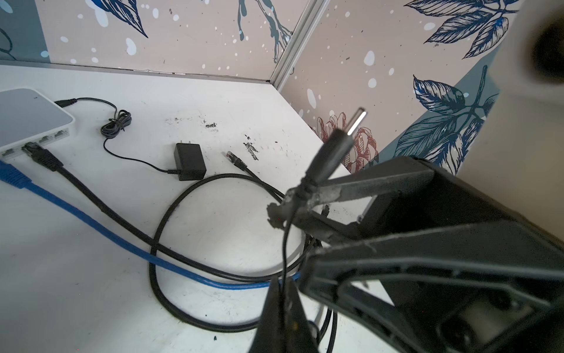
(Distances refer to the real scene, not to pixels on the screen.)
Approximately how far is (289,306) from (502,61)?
0.123m

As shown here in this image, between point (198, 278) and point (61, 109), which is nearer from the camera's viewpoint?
point (198, 278)

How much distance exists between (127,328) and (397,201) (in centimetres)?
24.4

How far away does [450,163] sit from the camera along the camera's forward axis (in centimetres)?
50.7

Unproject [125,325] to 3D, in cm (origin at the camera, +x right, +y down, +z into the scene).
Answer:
(-14.0, 13.0, 17.9)

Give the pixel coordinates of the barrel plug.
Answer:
(332, 149)

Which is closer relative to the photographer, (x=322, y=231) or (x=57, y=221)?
(x=322, y=231)

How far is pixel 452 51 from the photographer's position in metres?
0.450

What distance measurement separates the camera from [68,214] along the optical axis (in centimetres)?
20.4

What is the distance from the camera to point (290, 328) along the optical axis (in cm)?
6.5

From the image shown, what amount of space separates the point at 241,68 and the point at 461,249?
2.147 ft

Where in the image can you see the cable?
[284, 244]

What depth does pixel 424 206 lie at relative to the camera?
4.20 inches

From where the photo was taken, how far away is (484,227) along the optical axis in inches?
2.81

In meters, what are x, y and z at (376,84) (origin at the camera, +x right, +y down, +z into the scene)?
(0.270, -0.231, 0.559)

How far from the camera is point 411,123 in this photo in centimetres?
53.4

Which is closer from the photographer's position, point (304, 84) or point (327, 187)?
point (327, 187)

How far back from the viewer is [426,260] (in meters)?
0.062

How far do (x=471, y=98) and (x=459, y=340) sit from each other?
0.571m
